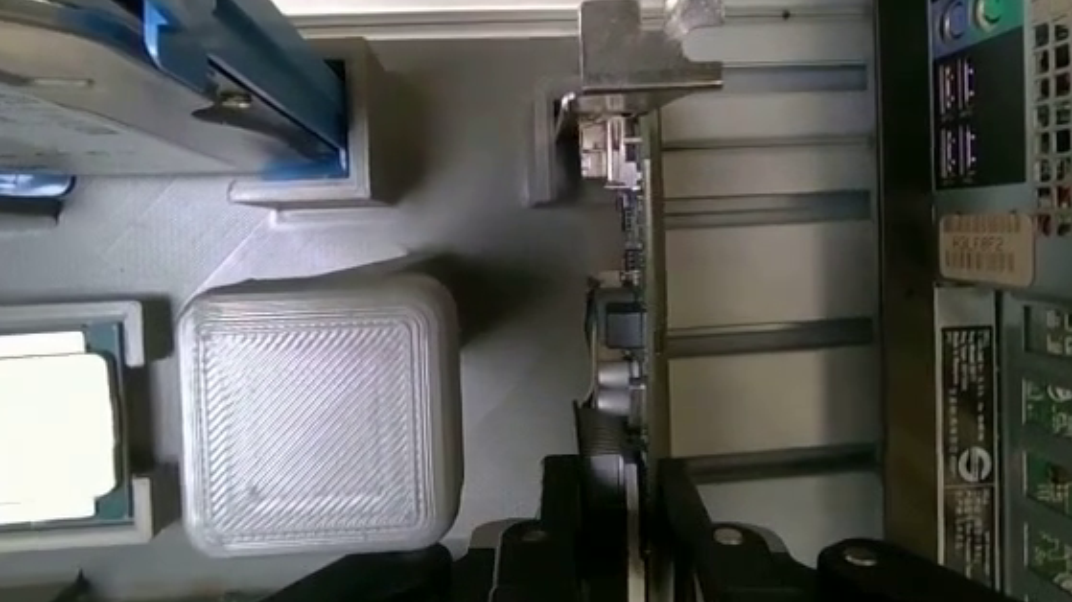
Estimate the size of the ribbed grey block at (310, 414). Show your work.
Physical size ≈ 2.8 cm
Opposite edges: (182, 419), (461, 409)
Size in the image = sqrt((461 - 182)^2 + (419 - 409)^2) = 279 px
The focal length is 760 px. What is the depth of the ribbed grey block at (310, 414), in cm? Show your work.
Depth = focal length * physical size / size in the image = 760 * 2.8 / 279 = 7.6 cm
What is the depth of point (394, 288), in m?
0.08
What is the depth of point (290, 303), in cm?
7.7
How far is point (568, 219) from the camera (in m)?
0.22
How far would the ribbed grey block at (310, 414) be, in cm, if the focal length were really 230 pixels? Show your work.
Depth = focal length * physical size / size in the image = 230 * 2.8 / 279 = 2.3 cm
